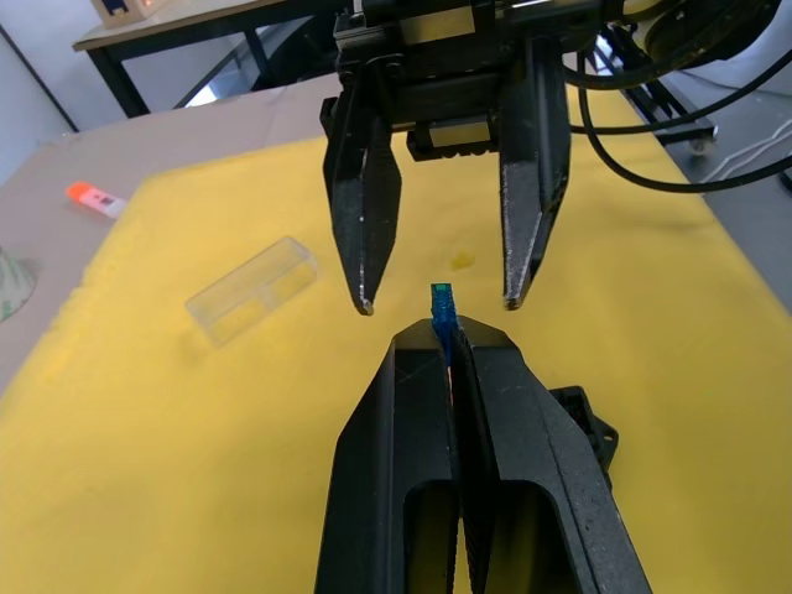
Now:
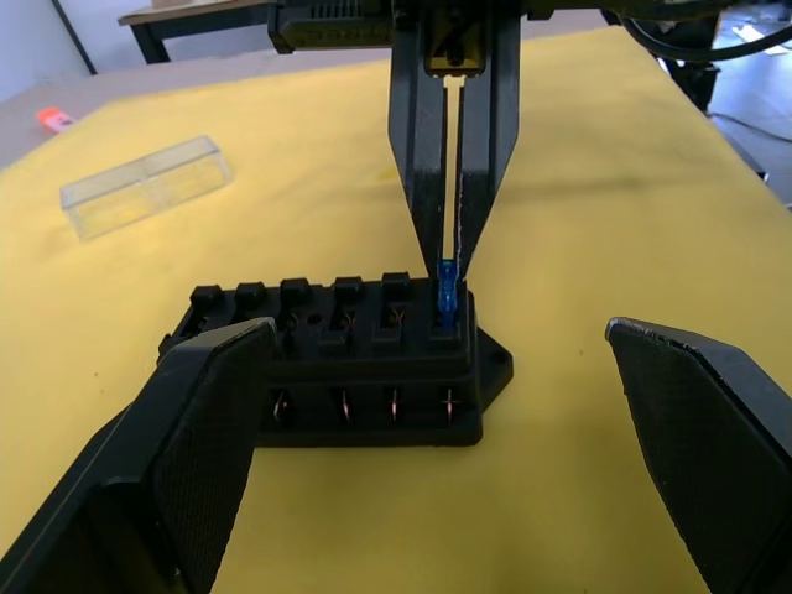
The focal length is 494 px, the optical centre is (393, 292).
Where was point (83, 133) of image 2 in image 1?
[140, 218]
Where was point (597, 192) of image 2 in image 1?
[624, 271]
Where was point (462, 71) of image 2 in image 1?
moved
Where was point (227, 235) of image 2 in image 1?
[345, 333]
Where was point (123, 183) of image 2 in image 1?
[241, 294]
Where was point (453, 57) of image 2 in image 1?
moved
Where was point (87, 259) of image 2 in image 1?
[232, 365]
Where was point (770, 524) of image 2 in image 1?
on the gripper
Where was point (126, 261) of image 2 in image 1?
[269, 364]
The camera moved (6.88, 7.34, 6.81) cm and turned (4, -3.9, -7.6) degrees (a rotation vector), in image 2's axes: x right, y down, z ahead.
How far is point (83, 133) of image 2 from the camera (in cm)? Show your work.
Match in image 1: (140, 218)
Lens distortion: small
Without the rotation = (140, 218) rotated by (-4, 3.9, 7.6) degrees = (192, 225)
Disparity in x = 192 - 83 = 109 px
Pixels from centre = 192 - 393 = -201 px
Depth = (focal length × move right - pixels from centre × move ahead) / disparity = (494 × 6.88 - (-201) × 6.81) / 109 = (3398.72 - (-1368.81)) / 109 = 4767.53 / 109 = 43.7 cm
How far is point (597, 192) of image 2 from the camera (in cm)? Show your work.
Match in image 1: (624, 271)
Lens distortion: small
Without the rotation = (624, 271) rotated by (-4, 3.9, 7.6) degrees = (665, 339)
Disparity in y = 339 - 192 = 147 px
Pixels from centre = 339 - 292 = 47 px
Depth = (focal length × move down - pixels from centre × move ahead) / disparity = (494 × 7.34 - 47 × 6.81) / 147 = (3625.96 - 320.07) / 147 = 3305.89 / 147 = 22.5 cm
